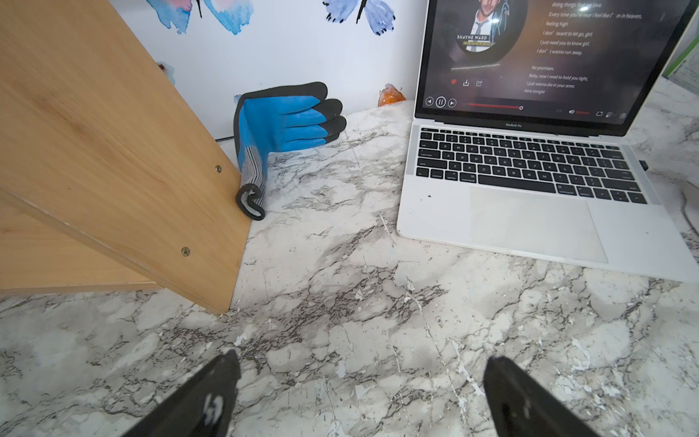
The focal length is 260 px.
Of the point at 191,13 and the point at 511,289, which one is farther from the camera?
the point at 191,13

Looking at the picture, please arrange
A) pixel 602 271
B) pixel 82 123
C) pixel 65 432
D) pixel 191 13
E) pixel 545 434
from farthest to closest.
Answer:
1. pixel 191 13
2. pixel 602 271
3. pixel 65 432
4. pixel 82 123
5. pixel 545 434

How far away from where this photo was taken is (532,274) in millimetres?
270

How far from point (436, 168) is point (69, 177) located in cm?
35.0

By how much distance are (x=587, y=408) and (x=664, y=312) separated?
131mm

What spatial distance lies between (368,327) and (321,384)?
60mm

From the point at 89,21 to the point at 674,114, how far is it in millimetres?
729

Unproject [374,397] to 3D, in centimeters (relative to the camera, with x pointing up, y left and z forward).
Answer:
(-14.1, -2.1, 22.2)

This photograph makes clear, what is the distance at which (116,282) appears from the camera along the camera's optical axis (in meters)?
0.22

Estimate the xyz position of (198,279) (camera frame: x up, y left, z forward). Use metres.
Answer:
(-0.052, 0.137, 0.246)

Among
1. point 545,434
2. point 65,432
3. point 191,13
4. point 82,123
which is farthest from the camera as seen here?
point 191,13

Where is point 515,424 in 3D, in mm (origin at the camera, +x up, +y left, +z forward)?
(-58, -50, 77)

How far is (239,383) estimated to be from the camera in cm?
23.9

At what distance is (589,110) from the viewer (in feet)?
1.15

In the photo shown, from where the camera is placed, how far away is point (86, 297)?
29.8cm

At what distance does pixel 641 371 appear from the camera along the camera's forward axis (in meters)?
0.21

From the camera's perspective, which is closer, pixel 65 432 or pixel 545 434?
pixel 545 434

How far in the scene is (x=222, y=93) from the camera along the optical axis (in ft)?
1.39

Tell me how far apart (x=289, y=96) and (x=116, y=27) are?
0.17 m

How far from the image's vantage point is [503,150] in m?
0.37

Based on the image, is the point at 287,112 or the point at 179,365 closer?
the point at 179,365

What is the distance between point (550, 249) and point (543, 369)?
119 millimetres

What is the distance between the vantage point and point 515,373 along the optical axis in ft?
0.26
